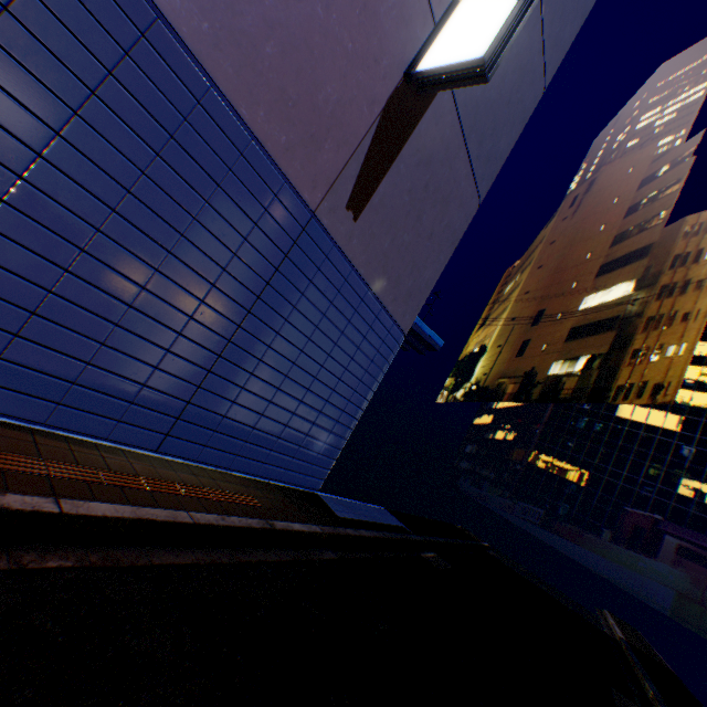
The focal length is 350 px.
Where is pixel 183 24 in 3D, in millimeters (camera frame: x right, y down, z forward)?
(-1887, -3657, 3934)

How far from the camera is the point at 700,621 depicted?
66.7 meters

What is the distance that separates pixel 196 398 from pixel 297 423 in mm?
2389

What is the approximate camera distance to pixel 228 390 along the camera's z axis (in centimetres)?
582

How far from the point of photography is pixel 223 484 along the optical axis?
5609 millimetres

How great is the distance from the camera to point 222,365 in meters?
5.60

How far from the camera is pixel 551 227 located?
46969mm

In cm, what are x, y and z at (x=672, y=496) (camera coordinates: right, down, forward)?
(7072, 3174, 7844)

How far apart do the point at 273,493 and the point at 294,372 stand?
89.5 inches

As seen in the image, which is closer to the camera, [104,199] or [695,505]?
[104,199]

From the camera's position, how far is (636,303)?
23703 millimetres

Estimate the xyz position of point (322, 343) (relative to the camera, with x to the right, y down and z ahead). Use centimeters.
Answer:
(-63, -21, 710)

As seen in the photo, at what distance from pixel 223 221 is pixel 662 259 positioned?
97.7 ft

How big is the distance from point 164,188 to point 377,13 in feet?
15.2

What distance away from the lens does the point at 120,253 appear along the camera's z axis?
4.15 meters

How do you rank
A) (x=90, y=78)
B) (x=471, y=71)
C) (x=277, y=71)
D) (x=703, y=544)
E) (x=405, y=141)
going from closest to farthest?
1. (x=90, y=78)
2. (x=277, y=71)
3. (x=471, y=71)
4. (x=405, y=141)
5. (x=703, y=544)

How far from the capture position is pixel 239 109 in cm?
462

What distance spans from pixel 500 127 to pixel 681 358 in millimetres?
16867

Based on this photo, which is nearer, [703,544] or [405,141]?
[405,141]

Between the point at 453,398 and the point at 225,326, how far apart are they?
43330 mm

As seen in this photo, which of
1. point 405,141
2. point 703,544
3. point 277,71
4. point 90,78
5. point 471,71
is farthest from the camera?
point 703,544

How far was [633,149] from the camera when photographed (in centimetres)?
3706

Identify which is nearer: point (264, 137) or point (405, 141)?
point (264, 137)
